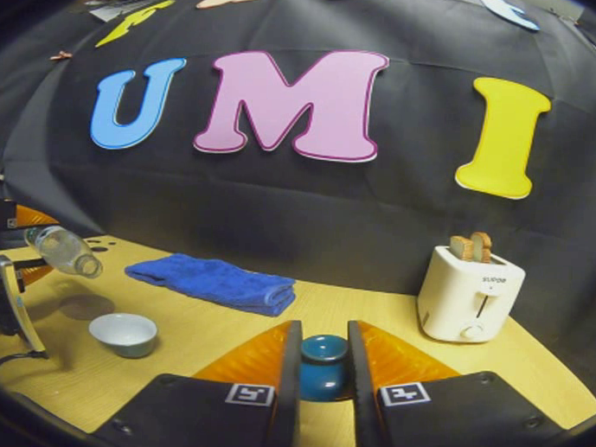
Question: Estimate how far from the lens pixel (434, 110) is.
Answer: Looks like 39.0 centimeters.

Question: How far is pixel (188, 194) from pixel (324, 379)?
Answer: Just about 54.6 centimeters.

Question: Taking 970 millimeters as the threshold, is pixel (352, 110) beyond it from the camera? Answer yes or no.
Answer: no

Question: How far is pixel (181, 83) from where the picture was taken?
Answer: 47.9 centimeters or so.

